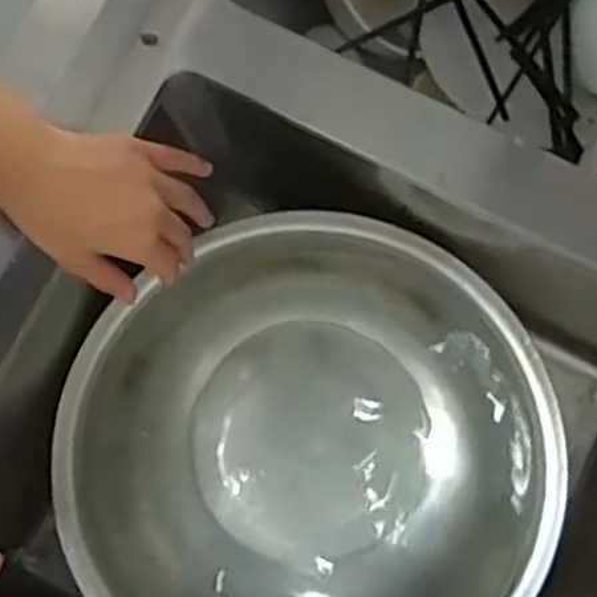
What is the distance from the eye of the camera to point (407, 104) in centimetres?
49.8

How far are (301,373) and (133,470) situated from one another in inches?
6.27

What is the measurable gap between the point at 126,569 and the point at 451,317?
31.4 centimetres

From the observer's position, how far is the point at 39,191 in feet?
1.397

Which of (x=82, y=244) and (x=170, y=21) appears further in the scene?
(x=170, y=21)

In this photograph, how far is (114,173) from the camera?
44.5 cm

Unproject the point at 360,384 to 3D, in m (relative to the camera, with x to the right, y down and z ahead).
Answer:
(0.051, 0.071, 0.681)

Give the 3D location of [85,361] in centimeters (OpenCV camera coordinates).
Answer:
(-15.2, 4.5, 58.5)

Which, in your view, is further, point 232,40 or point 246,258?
point 246,258

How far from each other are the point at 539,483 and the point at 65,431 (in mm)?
343

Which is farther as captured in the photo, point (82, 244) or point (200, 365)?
point (200, 365)

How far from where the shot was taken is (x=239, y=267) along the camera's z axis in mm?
659

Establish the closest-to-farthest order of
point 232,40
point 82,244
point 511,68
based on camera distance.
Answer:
1. point 82,244
2. point 232,40
3. point 511,68

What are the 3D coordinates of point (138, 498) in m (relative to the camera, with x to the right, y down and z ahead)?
(-0.124, 0.155, 0.635)

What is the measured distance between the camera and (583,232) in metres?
0.485

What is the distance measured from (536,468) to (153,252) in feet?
1.059

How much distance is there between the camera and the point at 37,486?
56.6 cm

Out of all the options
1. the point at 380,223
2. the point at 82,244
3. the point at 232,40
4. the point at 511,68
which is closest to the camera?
the point at 82,244

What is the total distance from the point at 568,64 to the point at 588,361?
251 millimetres

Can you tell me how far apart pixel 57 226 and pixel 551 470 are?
38.5 cm

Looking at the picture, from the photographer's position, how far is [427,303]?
0.634 m

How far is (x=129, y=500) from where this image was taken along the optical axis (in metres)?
0.633

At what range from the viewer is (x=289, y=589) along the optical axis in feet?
2.170
